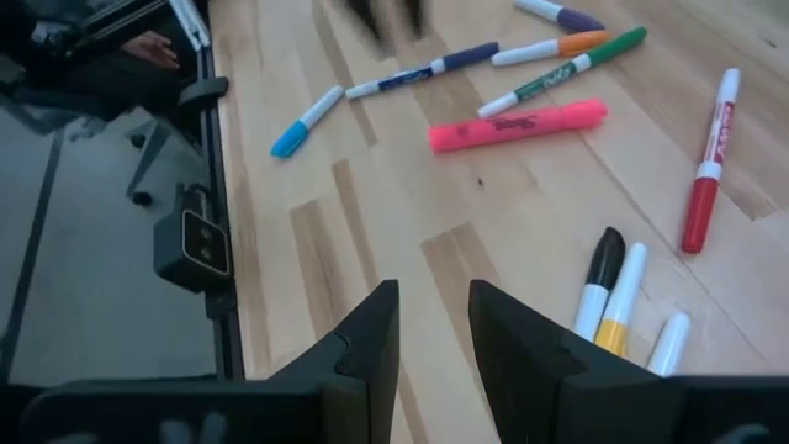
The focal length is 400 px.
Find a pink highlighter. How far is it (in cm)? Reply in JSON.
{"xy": [515, 125], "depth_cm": 28.0}
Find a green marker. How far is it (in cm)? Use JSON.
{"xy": [609, 49], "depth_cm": 29.5}
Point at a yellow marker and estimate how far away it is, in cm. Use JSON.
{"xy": [612, 333], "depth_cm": 20.7}
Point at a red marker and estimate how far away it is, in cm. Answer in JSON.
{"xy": [710, 168], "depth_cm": 23.2}
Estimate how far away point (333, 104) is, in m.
0.365
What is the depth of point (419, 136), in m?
0.320
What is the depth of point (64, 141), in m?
2.021
